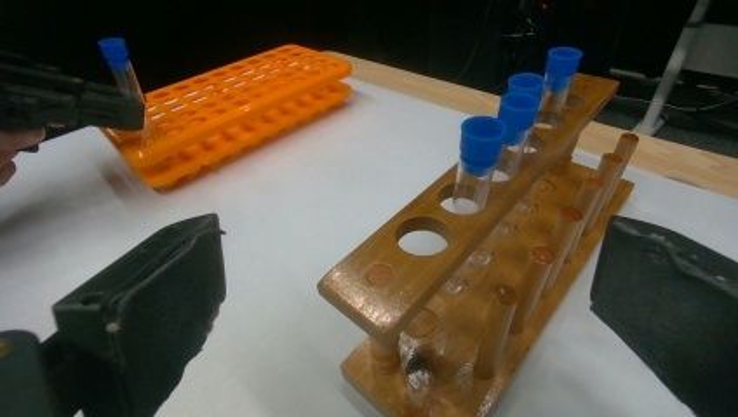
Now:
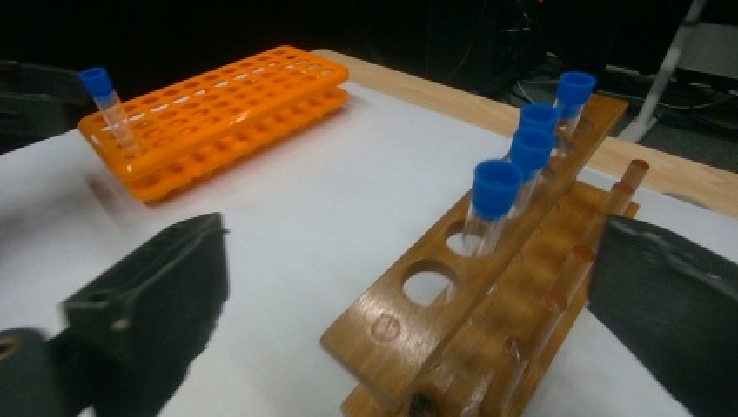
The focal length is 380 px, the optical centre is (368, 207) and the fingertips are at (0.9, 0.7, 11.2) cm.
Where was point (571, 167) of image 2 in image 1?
[561, 138]
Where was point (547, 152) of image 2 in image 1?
[532, 112]
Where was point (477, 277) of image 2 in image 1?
[467, 230]
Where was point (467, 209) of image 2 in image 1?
[457, 172]
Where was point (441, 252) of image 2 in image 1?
[433, 211]
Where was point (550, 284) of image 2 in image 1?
[542, 246]
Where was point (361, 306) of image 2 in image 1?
[356, 256]
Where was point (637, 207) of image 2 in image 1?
[632, 186]
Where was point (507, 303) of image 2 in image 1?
[503, 272]
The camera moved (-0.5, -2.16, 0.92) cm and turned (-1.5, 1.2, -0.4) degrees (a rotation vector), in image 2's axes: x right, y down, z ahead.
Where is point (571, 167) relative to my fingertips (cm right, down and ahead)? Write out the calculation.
Match in image 1: (561, 138)
Lens distortion: small
Without the rotation = (561, 138) rotated by (1.5, -1.2, 0.4) degrees = (553, 130)
Shift in y = 130 − 167 = -37 px
Pixels from centre = 130 − 207 = -77 px
Depth = (focal length × move down − pixels from centre × move ahead) / shift = (380 × (-2.16) − (-77) × 0.92) / (-37) = (-820.8 − (-70.84)) / (-37) = -749.96 / (-37) = 20.3 cm
Right of the camera ≈ 11.0 cm
Down from the camera ≈ -2.2 cm
From the fingertips = (right, down, depth) − fingertips = (11.0, -2.2, 20.3) − (0.9, 0.7, 11.2) = (10.1, -2.9, 9.1) cm
Would the fingertips close on that exact spot? no
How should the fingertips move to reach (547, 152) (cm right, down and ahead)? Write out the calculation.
Match in image 1: (532, 112)
Lens distortion: small
Without the rotation = (532, 112) rotated by (1.5, -1.2, 0.4) degrees = (524, 103)
Shift in y = 103 − 152 = -49 px
Pixels from centre = 103 − 207 = -104 px
Depth = (focal length × move down − pixels from centre × move ahead) / shift = (380 × (-2.16) − (-104) × 0.92) / (-49) = (-820.8 − (-95.68)) / (-49) = -725.12 / (-49) = 14.8 cm
Right of the camera = (x − centre x) × depth / focal length = (547 − 368) × 14.8 / 380 = 7.0 cm
Down from the camera = (y − centre y) × depth / focal length = (152 − 207) × 14.8 / 380 = -2.1 cm
From the fingertips = (right, down, depth) − fingertips = (7.0, -2.1, 14.8) − (0.9, 0.7, 11.2) = (6.1, -2.8, 3.6) cm
Would the fingertips close on that exact spot? no
